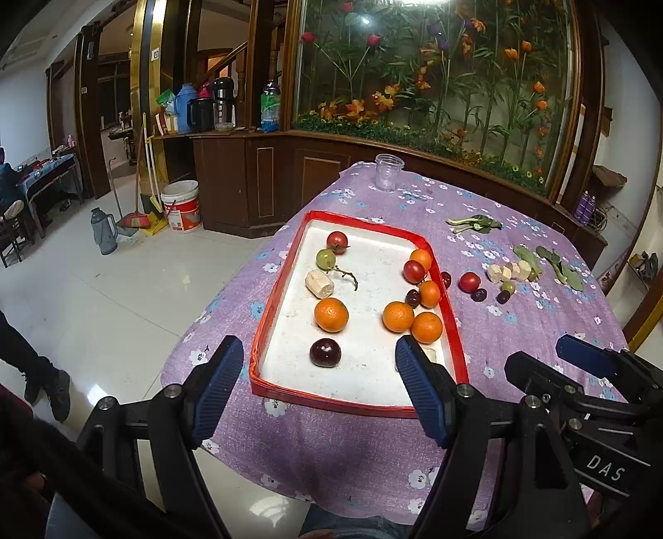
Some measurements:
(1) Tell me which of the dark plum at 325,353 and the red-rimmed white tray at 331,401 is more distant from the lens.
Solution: dark plum
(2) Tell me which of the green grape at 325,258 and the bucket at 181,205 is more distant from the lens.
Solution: bucket
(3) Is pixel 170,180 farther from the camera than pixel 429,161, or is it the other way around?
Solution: pixel 170,180
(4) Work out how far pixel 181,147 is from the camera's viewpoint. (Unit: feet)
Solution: 5.6
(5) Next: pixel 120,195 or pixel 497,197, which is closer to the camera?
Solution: pixel 497,197
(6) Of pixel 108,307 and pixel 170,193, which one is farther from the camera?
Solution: pixel 170,193
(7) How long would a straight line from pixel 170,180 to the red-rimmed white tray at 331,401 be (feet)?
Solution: 7.2
